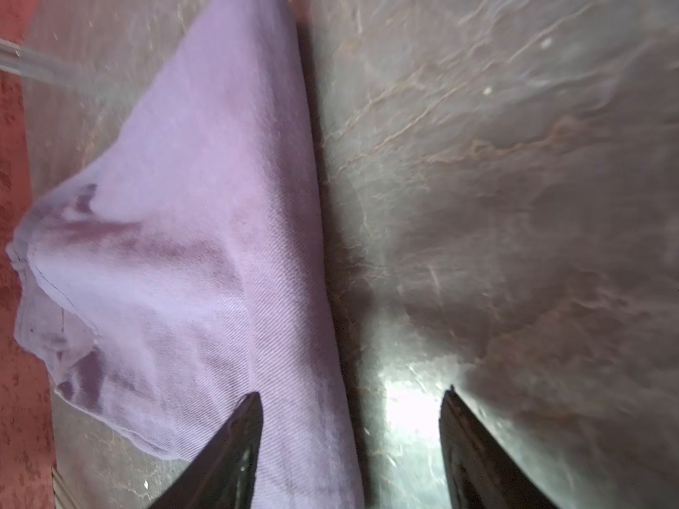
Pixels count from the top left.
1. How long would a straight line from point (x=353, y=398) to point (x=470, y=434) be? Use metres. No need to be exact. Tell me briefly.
Point (x=470, y=434) lies at a distance from point (x=353, y=398) of about 0.07 meters.
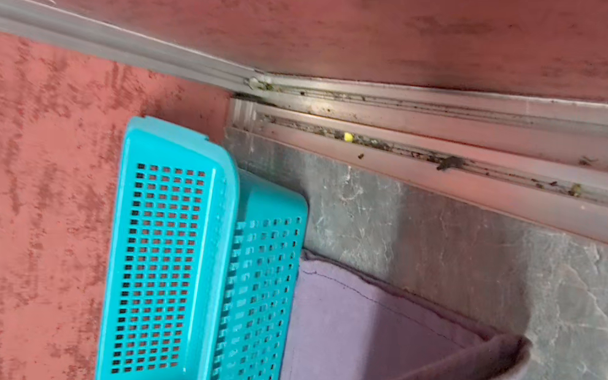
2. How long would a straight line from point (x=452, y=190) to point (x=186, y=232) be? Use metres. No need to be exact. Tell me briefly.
Point (x=186, y=232) lies at a distance from point (x=452, y=190) of about 0.36 meters.
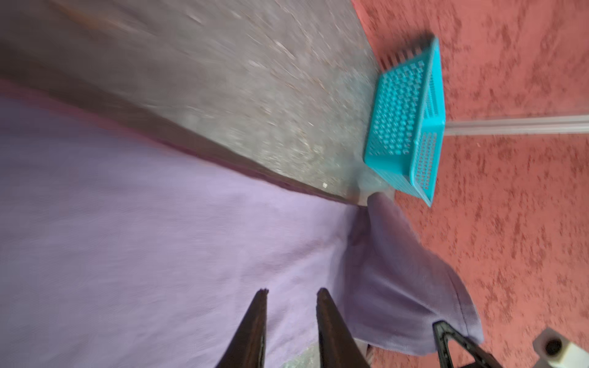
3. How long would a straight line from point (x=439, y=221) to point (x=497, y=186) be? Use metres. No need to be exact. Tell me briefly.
Point (x=497, y=186) lies at a distance from point (x=439, y=221) of about 0.17 meters.
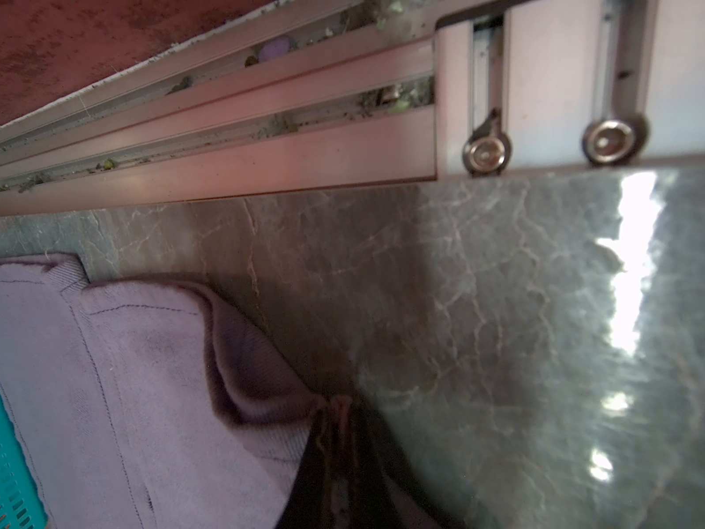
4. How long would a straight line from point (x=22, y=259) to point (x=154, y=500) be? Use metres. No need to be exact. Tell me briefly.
Point (x=154, y=500) lies at a distance from point (x=22, y=259) of about 0.18 meters.
